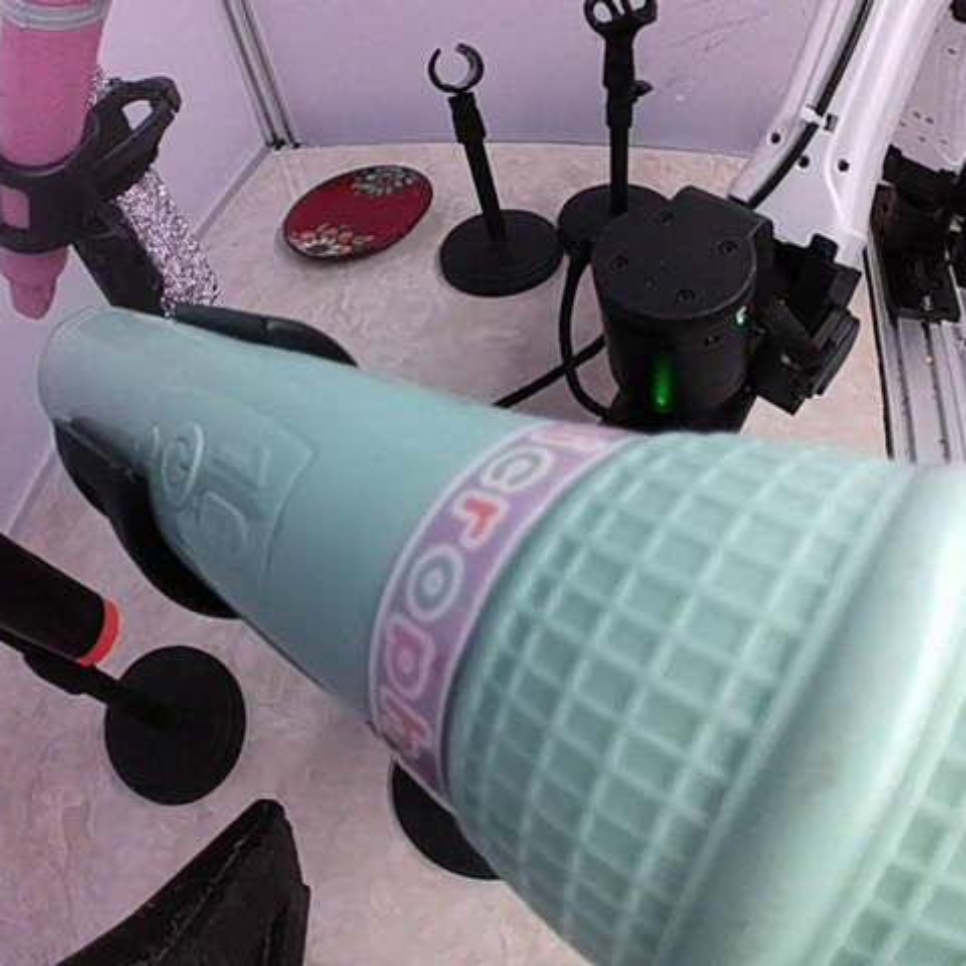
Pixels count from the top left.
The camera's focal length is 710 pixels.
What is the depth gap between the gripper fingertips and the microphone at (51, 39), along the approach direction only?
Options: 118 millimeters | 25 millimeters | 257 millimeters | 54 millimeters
118 millimeters
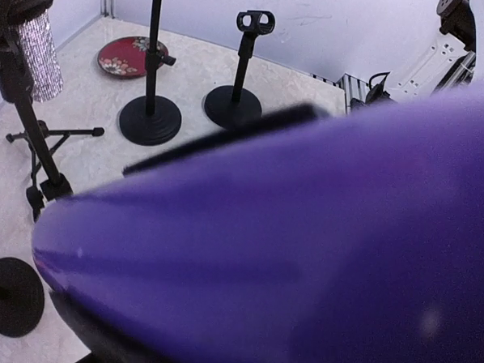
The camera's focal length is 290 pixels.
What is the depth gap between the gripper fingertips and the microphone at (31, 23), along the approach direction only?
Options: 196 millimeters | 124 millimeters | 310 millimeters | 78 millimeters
124 millimeters
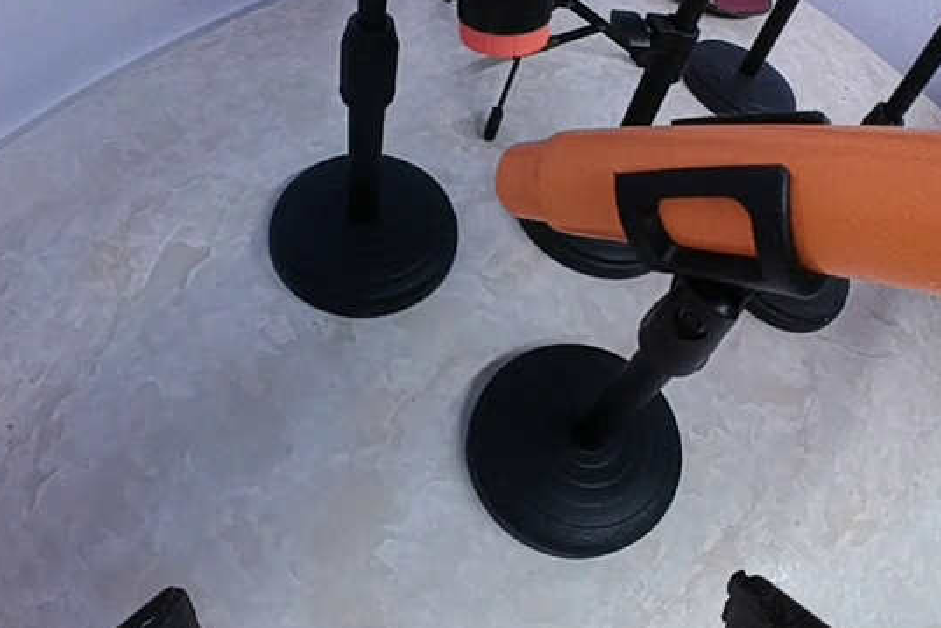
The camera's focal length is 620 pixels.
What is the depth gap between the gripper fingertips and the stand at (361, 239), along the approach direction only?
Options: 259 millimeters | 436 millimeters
259 millimeters
